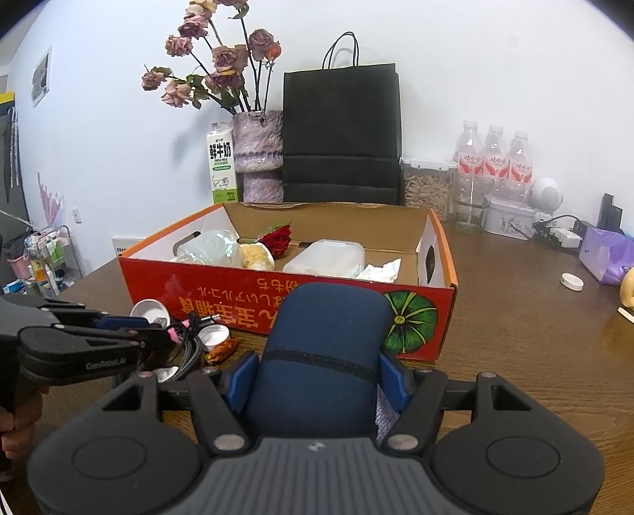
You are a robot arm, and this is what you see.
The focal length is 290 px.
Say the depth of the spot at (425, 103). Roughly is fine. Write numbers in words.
fifty-four centimetres
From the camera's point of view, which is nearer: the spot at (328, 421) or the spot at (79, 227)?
the spot at (328, 421)
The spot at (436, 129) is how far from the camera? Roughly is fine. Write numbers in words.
fifty-six centimetres
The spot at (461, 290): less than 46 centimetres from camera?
yes
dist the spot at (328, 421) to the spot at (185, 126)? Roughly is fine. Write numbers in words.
ninety-six centimetres
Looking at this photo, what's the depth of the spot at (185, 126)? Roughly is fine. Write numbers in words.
seventy-six centimetres
